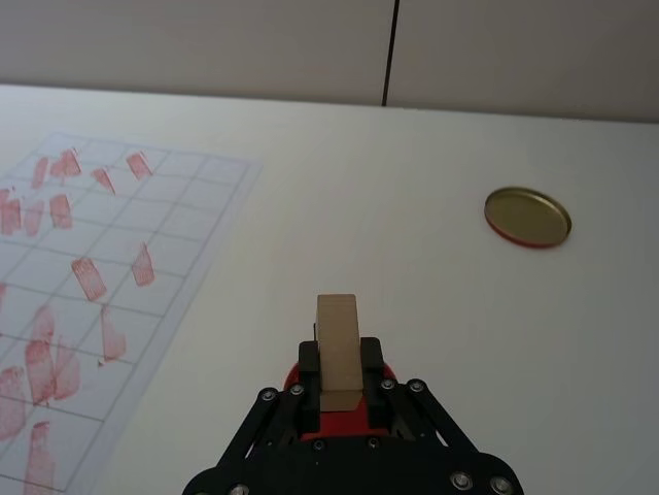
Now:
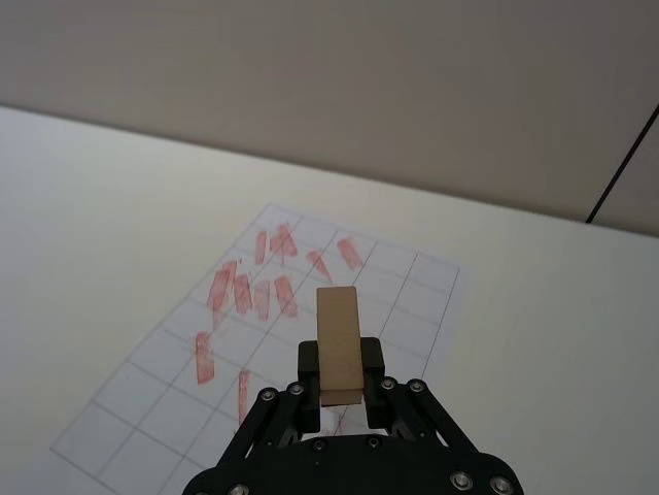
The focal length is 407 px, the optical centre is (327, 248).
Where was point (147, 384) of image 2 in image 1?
out of view
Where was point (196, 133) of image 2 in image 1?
out of view
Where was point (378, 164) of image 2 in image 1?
[177, 84]
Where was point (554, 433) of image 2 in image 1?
[322, 283]
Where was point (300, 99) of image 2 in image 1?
[71, 19]
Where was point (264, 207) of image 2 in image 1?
[48, 137]
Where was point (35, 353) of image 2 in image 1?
out of view
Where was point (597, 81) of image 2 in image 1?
out of view
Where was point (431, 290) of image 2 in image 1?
[218, 185]
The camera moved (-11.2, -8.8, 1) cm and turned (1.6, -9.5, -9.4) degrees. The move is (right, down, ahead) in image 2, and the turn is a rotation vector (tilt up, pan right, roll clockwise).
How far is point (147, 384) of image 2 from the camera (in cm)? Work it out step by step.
Same point in image 1: out of view, so can't triangulate
Depth: about 28.3 cm
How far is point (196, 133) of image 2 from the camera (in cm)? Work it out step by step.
Same point in image 1: out of view, so can't triangulate
Depth: about 48.3 cm
